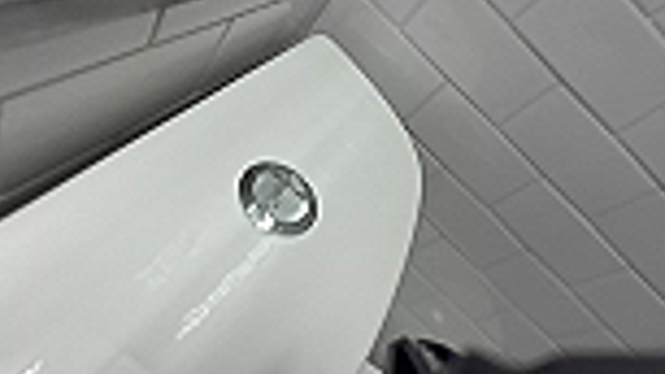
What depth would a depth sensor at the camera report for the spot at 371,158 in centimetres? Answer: The spot at 371,158 lies at roughly 35.5 centimetres from the camera.
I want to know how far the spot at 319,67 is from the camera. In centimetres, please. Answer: From where the picture was taken, the spot at 319,67 is about 39.4 centimetres away.
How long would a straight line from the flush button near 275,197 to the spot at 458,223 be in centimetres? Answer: Measured point to point, the flush button near 275,197 and the spot at 458,223 are 33.5 centimetres apart.
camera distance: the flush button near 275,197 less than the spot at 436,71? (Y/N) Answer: Y
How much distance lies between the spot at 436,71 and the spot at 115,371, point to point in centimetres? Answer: The distance of the spot at 436,71 from the spot at 115,371 is about 40.2 centimetres.
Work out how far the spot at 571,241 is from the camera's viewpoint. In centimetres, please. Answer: From the viewpoint of this photo, the spot at 571,241 is 46.8 centimetres away.
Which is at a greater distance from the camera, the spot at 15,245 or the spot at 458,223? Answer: Between the spot at 15,245 and the spot at 458,223, the more distant from the lens is the spot at 458,223.
